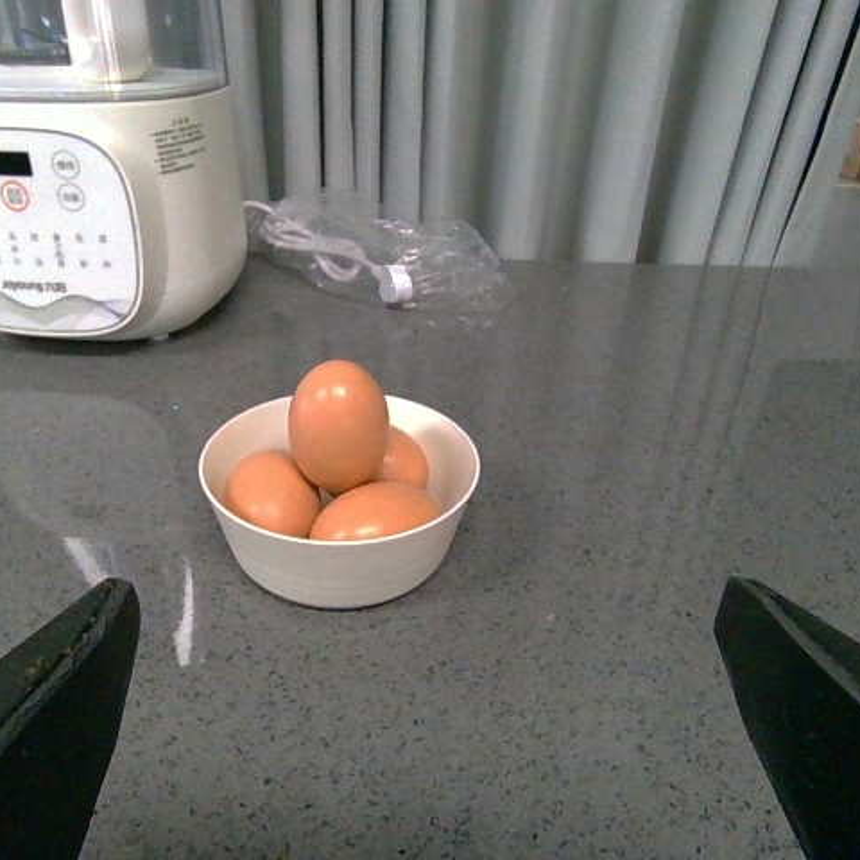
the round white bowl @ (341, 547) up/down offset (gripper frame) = down: 0.093 m
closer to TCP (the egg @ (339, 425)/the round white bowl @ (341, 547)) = round white bowl
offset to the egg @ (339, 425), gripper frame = left: 0.015 m, down: 0.067 m and forward: 0.171 m
